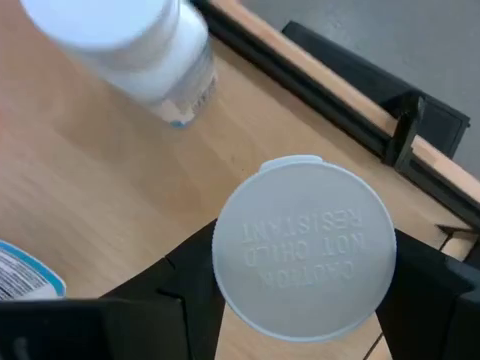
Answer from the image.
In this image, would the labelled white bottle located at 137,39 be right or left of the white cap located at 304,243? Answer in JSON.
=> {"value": "left"}
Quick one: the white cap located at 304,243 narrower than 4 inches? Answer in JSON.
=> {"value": true}
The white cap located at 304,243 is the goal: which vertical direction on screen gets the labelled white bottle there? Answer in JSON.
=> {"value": "down"}
